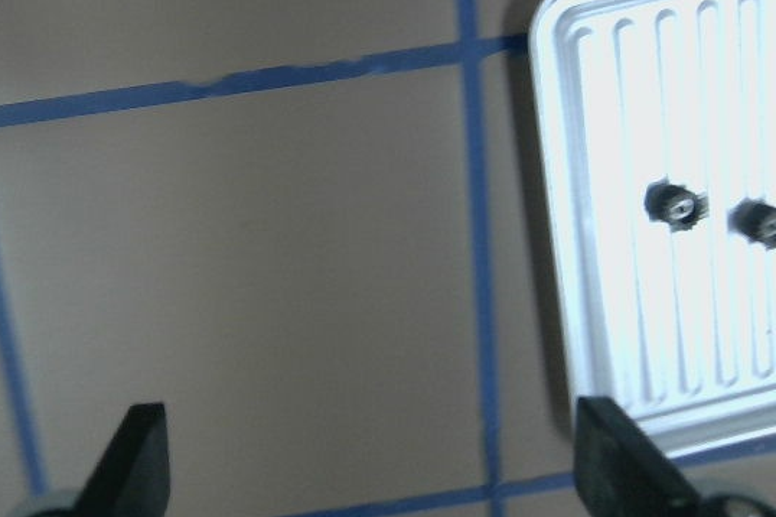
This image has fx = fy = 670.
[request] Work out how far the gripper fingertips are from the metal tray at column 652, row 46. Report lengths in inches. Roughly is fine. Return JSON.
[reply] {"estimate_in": 10}
